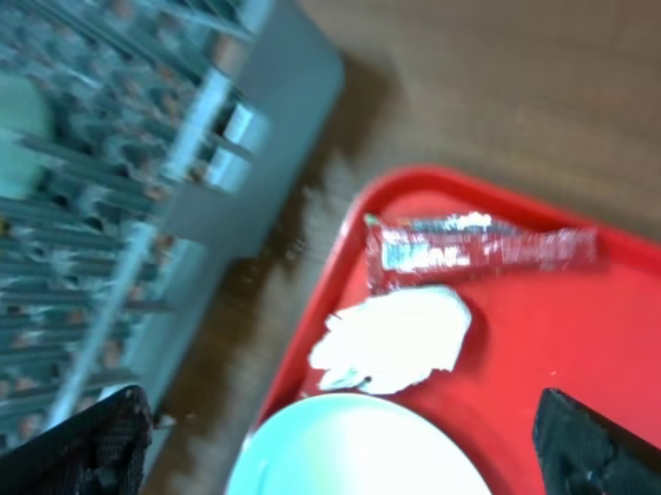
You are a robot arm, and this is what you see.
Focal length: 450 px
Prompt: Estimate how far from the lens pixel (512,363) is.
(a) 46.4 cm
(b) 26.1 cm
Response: (b) 26.1 cm

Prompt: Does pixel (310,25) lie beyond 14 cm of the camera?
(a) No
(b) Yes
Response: (b) Yes

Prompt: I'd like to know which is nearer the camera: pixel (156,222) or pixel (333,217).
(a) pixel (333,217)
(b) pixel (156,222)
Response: (b) pixel (156,222)

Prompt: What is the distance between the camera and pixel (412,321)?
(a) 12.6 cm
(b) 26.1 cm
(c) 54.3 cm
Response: (b) 26.1 cm

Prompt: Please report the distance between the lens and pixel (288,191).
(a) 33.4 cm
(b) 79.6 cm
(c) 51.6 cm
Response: (a) 33.4 cm

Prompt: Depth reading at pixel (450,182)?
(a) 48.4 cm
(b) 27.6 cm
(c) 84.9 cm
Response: (b) 27.6 cm

